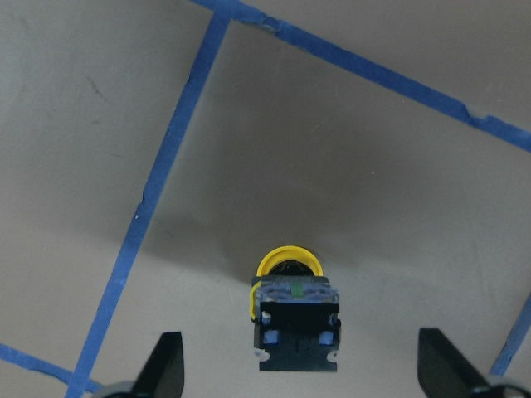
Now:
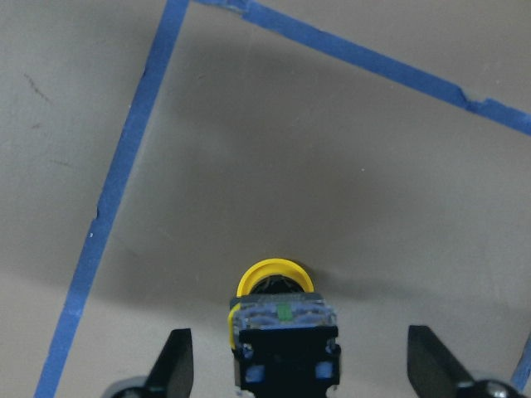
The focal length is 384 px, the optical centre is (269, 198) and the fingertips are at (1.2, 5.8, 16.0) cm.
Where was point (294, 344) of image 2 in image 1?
[303, 316]
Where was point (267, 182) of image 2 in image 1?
[288, 180]
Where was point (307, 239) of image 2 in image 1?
[319, 230]
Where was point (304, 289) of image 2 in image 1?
[315, 273]
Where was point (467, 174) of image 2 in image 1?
[466, 182]
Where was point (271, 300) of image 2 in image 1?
[286, 280]
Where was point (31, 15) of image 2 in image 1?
[95, 27]
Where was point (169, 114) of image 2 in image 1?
[207, 117]
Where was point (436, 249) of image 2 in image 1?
[432, 246]
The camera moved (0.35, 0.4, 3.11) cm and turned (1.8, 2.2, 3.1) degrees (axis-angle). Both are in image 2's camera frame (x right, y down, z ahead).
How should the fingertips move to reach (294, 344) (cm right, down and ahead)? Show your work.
Same point in image 1: (303, 316)
Lens distortion: small
With the camera's turn undone = (303, 316) rotated by (-1.8, -2.2, -3.1) degrees = (295, 327)
Disparity in y = 327 - 344 = -17 px
Pixels from centre = 327 - 198 = 129 px
Depth = (focal length * move down - pixels from centre * move ahead) / disparity = (384 * 0.4 - 129 * 3.11) / (-17) = (153.6 - 401.19) / (-17) = -247.59 / (-17) = 14.6 cm
Right of the camera = (x - centre x) * depth / focal length = (294 - 269) * 14.6 / 384 = 1.0 cm
Down from the camera = (y - centre y) * depth / focal length = (344 - 198) * 14.6 / 384 = 5.6 cm
From the fingertips = (right, down, depth) - fingertips = (1.0, 5.6, 14.6) - (1.2, 5.8, 16.0) = (-0.2, -0.2, -1.4) cm
Would the fingertips close on that exact spot? yes
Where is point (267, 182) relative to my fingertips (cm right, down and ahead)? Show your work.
Same point in image 1: (288, 180)
Lens distortion: small
With the camera's turn undone = (288, 180) rotated by (-1.8, -2.2, -3.1) degrees = (273, 191)
Disparity in y = 191 - 182 = 9 px, too small to triangulate
Depth by eye ≈ 19.8 cm
Right of the camera = (x - centre x) * depth / focal length = (267 - 269) * 19.8 / 384 = -0.1 cm
Down from the camera = (y - centre y) * depth / focal length = (182 - 198) * 19.8 / 384 = -0.8 cm
From the fingertips = (right, down, depth) - fingertips = (-0.1, -0.8, 19.8) - (1.2, 5.8, 16.0) = (-1.3, -6.6, 3.8) cm
Would the fingertips close on that exact spot? no
